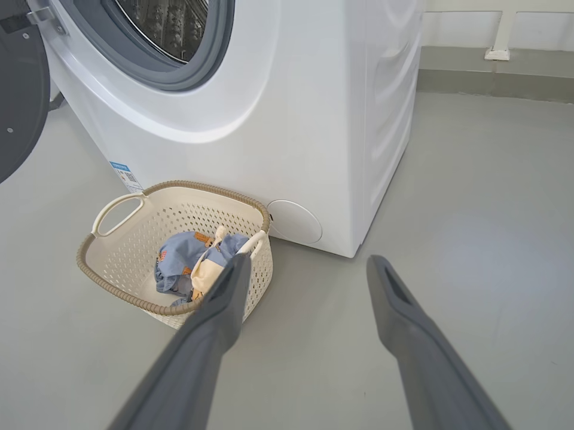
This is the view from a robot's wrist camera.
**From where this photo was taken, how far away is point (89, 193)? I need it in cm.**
84.5 centimeters.

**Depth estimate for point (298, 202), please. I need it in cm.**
46.0 centimeters.

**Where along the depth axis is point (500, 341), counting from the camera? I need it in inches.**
14.9 inches.

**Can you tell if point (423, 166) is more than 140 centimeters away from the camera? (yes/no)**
No.

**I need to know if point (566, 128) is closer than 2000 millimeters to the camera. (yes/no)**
Yes.

